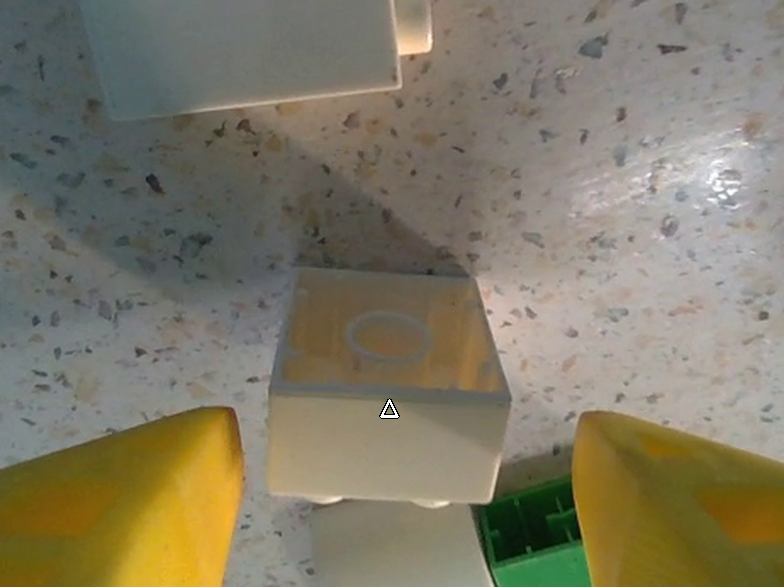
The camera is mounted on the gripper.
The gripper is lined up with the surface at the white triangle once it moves 0.2 cm to the left and 1.1 cm up.
